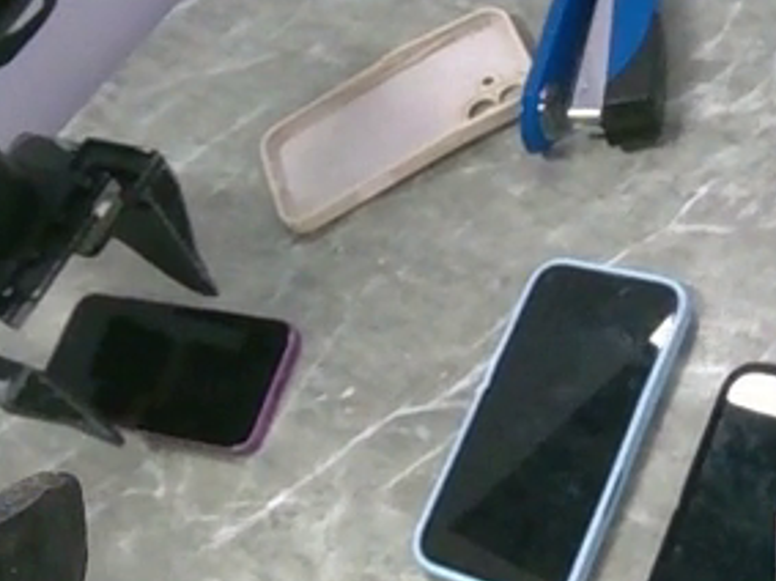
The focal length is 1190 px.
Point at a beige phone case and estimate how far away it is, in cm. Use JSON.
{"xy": [426, 100], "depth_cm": 62.5}
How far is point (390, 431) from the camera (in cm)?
54.1
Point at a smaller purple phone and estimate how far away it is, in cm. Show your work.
Pixel: (176, 365)
Opposite edges: (157, 437), (185, 306)
Span in the image = √((185 - 157)² + (437 - 306)²) = 134 px
Physical span ≈ 7.1 cm
Distance = focal length · physical span / span in the image = 1190 · 7.1 / 134 = 63.1 cm
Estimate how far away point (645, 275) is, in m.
0.52
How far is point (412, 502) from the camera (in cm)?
51.9
